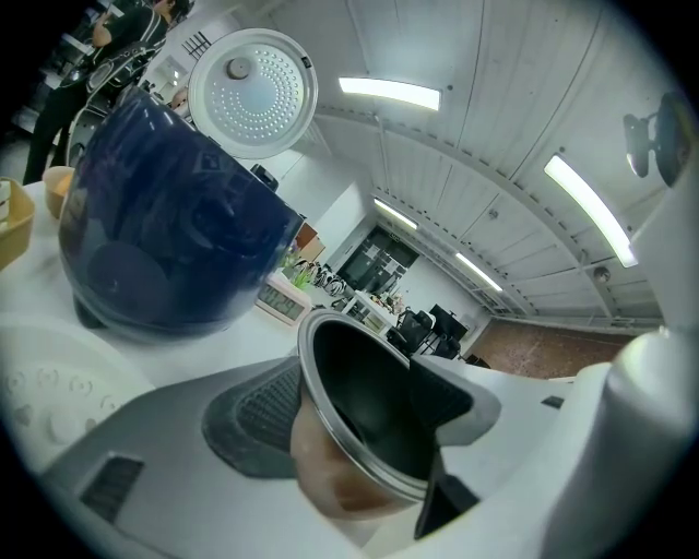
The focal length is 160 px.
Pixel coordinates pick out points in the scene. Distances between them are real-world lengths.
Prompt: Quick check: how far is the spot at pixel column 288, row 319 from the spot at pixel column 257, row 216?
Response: 0.29 m

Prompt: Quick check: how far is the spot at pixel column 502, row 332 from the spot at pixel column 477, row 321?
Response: 0.80 m

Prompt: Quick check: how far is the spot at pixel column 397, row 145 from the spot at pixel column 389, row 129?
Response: 0.43 m

